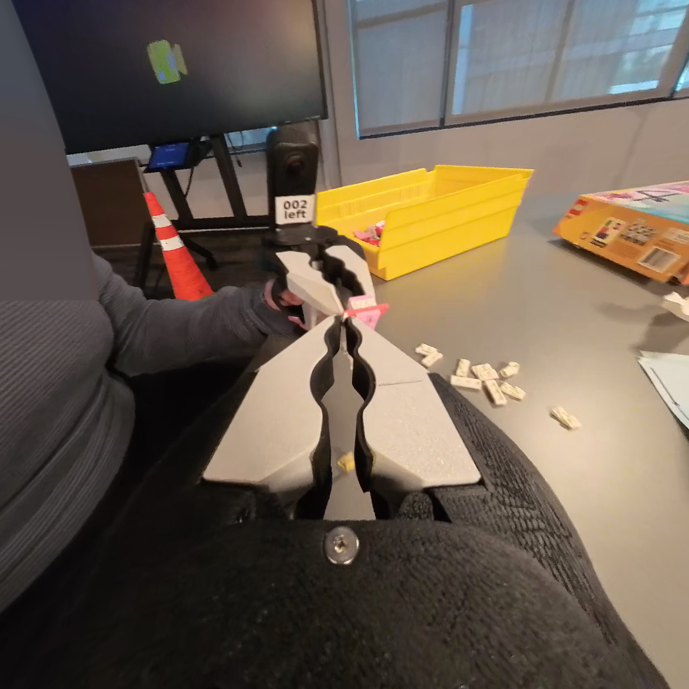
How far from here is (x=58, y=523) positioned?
245 mm

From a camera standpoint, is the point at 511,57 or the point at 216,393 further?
the point at 511,57

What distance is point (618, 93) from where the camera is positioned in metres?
2.111

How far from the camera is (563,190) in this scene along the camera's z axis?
8.015 feet

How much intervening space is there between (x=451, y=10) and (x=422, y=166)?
37.10 inches

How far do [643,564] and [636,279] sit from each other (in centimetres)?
35.4

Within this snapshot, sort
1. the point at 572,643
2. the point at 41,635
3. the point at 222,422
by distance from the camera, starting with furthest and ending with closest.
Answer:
the point at 41,635, the point at 222,422, the point at 572,643

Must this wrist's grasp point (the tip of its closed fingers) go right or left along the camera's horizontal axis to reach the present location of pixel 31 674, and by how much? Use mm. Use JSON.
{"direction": "left", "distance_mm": 43}

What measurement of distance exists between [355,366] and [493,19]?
10.403 ft

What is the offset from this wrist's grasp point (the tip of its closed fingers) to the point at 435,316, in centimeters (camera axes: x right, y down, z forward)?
(10.9, -2.0, 19.1)

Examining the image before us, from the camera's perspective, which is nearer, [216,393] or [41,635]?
[41,635]

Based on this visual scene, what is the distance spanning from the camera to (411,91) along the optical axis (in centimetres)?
232.8

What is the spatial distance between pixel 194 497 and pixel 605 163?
11.116ft

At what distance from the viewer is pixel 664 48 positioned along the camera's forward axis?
76.84 inches

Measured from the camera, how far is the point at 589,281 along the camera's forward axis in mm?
366

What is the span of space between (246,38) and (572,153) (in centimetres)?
248.7

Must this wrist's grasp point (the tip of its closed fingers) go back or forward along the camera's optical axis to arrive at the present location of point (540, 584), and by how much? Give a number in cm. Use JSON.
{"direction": "back", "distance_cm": 10.8}

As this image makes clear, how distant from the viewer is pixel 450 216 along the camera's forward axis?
1.367 ft

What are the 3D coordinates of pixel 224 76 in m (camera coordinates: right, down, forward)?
(-0.525, -1.177, 1.268)

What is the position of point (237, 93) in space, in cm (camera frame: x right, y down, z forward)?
(-47.9, -112.8, 129.7)

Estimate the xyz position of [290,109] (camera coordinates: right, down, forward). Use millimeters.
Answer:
(-242, -1051, 1295)

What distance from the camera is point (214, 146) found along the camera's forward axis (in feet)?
5.028

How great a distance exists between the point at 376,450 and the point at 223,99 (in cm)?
178.7

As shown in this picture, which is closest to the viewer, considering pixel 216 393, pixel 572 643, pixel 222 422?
pixel 572 643

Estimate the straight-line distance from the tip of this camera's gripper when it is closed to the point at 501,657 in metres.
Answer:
0.129

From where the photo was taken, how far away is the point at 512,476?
6.5 cm

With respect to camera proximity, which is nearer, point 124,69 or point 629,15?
point 124,69
